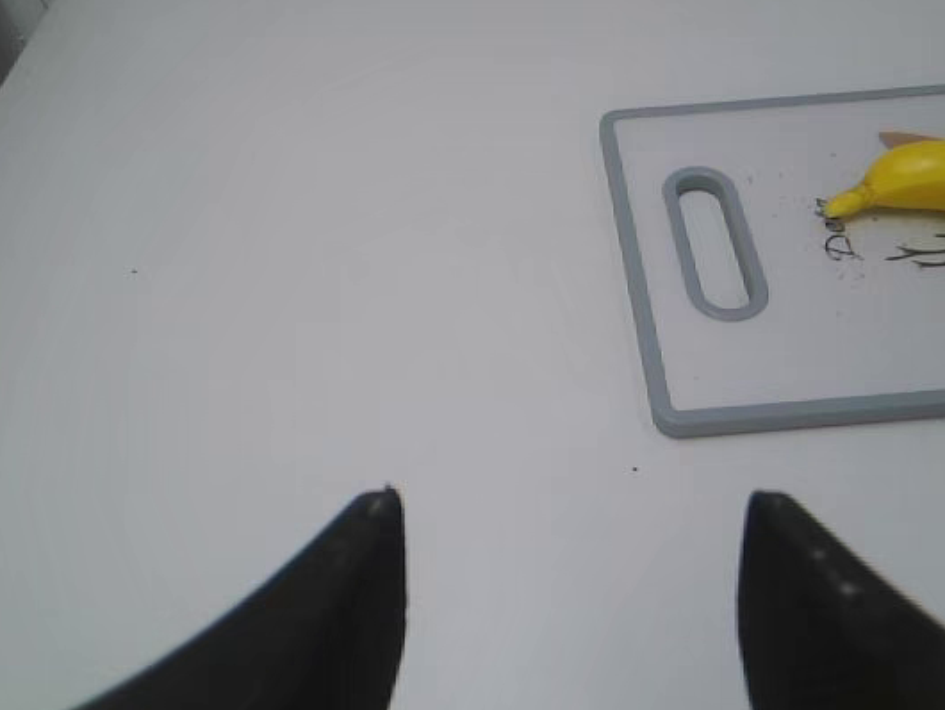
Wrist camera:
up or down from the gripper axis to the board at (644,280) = down
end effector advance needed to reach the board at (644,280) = 32 cm
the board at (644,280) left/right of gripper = right
